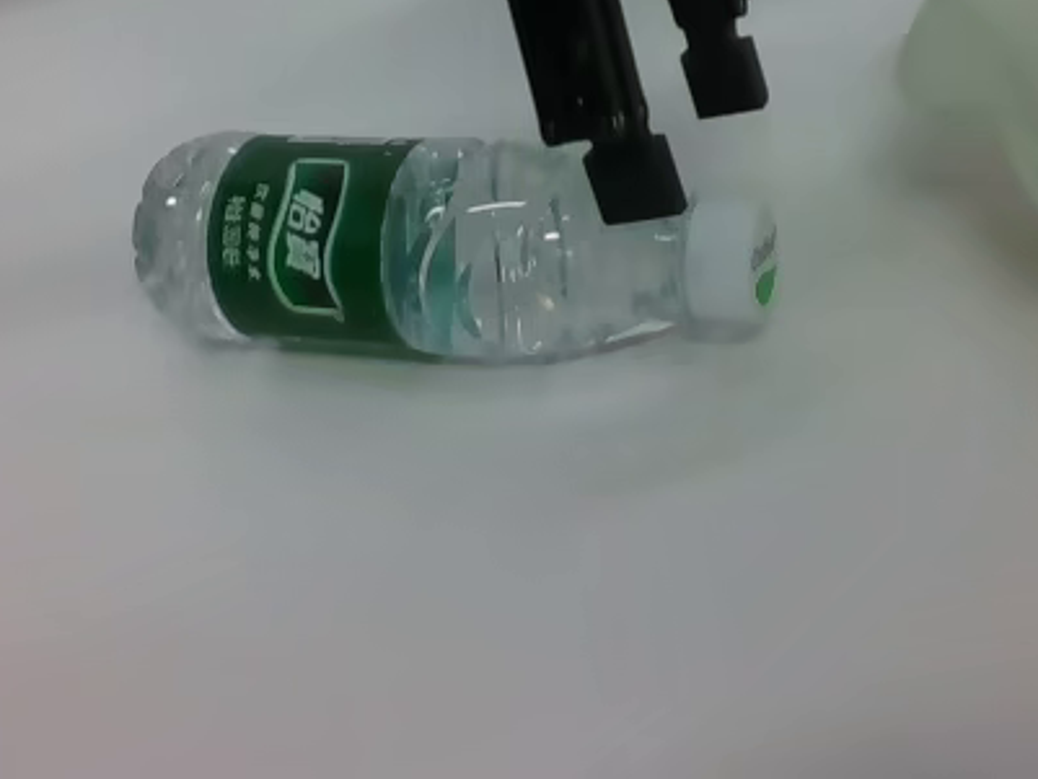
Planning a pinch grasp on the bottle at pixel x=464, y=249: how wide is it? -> ~2.3 inches
